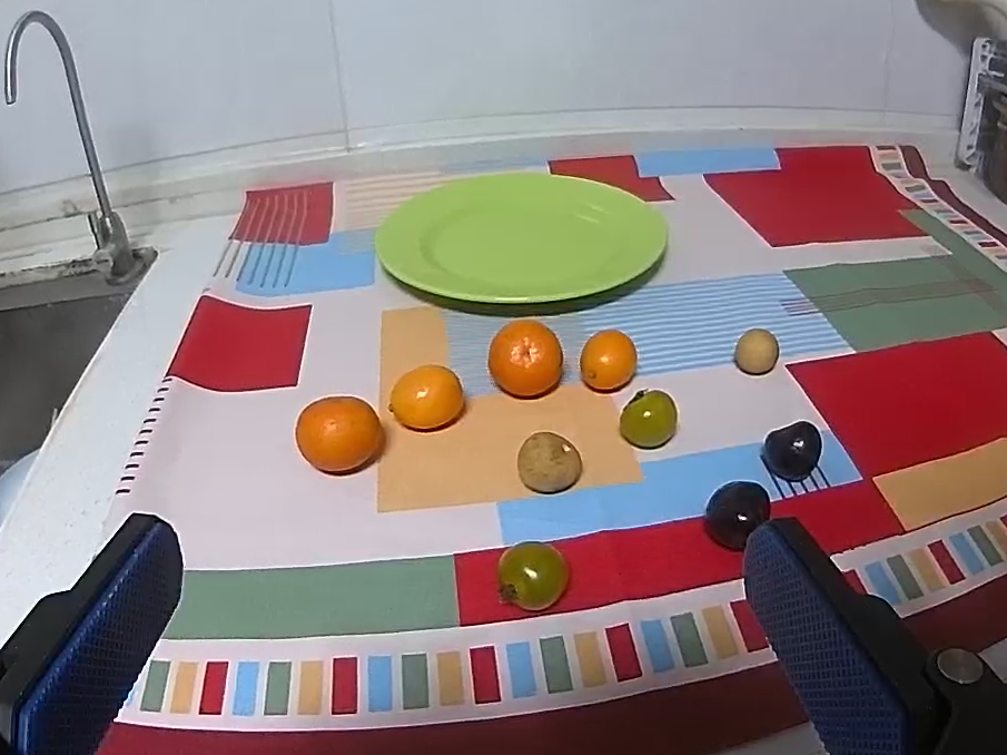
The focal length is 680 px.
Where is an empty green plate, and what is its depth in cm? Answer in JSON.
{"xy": [522, 239], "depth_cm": 52.4}
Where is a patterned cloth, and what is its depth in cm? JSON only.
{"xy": [917, 395], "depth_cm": 33.9}
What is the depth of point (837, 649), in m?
0.074
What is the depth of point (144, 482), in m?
0.316
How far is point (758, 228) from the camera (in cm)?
52.9
